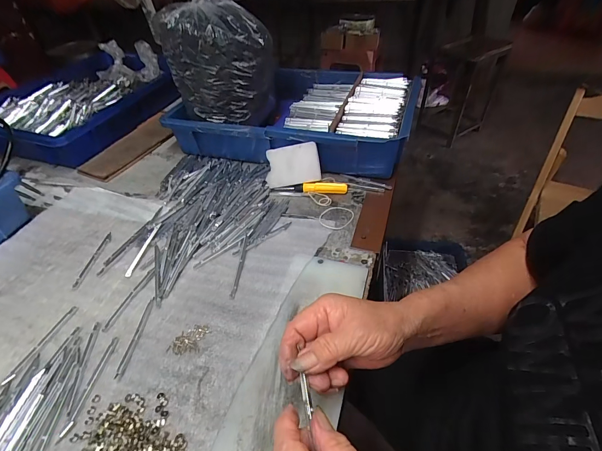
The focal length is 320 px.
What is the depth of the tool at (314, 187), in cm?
51.6
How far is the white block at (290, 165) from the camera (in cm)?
51.5
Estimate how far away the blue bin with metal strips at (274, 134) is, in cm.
60.9
